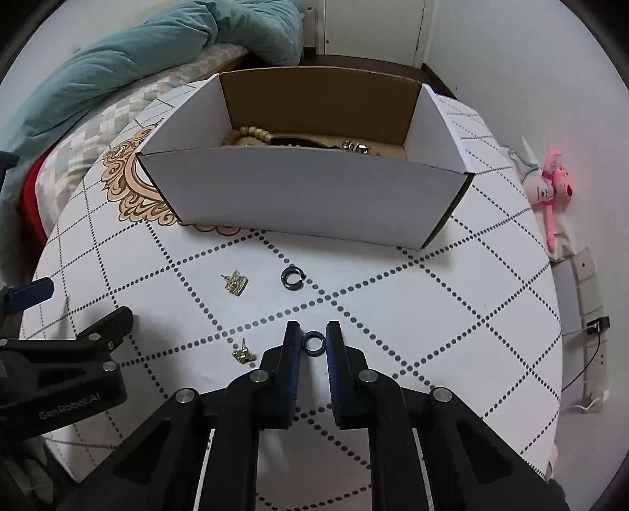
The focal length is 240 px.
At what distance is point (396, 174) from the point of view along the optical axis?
0.100 metres

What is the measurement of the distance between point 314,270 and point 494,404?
6.01 inches

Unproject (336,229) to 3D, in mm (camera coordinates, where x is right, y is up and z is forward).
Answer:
(15, 23, 148)

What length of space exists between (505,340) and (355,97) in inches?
8.74

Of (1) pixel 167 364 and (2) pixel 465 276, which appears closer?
(1) pixel 167 364

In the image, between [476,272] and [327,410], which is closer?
[327,410]

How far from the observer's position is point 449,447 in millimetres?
44

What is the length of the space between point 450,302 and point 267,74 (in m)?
0.223

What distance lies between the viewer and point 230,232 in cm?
16.0

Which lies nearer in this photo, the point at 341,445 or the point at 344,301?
the point at 341,445

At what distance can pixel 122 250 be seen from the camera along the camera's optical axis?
6.14 inches

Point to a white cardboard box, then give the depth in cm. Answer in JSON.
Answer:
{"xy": [307, 197], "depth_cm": 12.4}

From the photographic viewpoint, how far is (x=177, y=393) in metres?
0.066

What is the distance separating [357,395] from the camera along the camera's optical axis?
73mm

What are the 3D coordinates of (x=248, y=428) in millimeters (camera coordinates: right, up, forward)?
(-18, -45, 55)

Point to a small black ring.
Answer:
(313,343)

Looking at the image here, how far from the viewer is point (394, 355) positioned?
12.5cm

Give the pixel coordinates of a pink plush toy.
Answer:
(550, 193)

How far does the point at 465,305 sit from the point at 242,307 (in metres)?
0.142

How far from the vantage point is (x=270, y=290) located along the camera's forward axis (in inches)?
5.60
